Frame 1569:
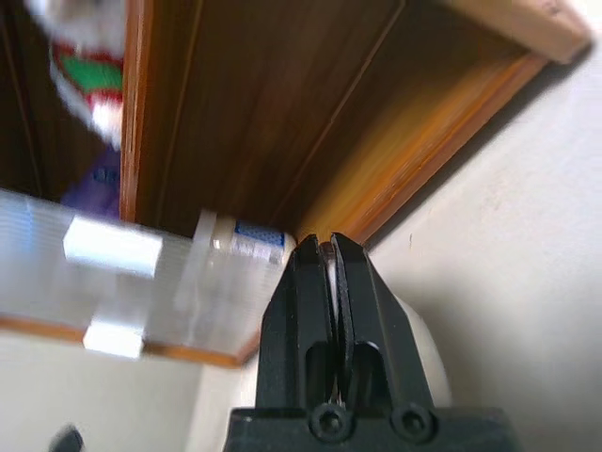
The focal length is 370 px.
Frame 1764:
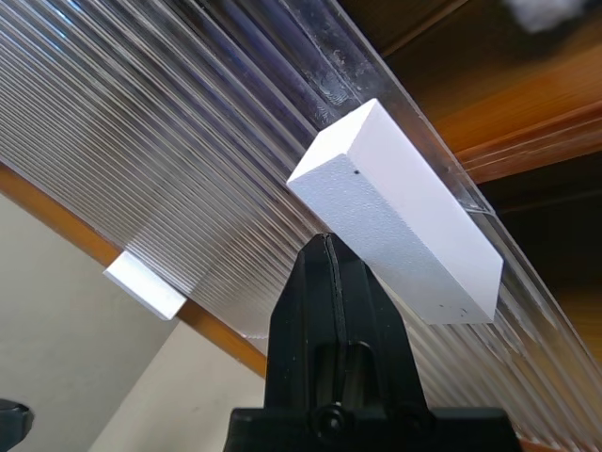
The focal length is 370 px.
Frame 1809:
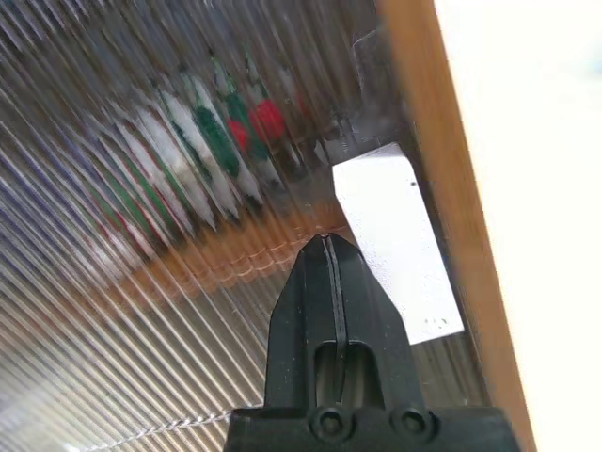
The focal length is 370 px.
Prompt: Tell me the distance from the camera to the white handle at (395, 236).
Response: 9.7 cm.

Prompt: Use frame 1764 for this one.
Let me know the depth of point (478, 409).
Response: 6.1 cm.

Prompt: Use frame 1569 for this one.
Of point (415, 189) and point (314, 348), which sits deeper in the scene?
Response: Point (415, 189).

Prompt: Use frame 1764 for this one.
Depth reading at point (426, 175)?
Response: 8.6 cm.

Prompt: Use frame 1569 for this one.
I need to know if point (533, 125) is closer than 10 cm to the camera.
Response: No.

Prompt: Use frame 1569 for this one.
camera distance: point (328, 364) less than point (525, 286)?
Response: Yes.

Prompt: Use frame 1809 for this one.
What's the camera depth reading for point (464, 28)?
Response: 11.0 cm.

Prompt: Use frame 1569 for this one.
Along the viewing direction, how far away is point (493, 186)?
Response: 17.0 cm.

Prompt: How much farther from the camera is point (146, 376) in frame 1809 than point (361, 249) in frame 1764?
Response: 8.8 cm.

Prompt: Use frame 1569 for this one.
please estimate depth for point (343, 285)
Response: 7.9 cm.

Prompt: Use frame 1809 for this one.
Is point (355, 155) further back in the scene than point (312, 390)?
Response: Yes.

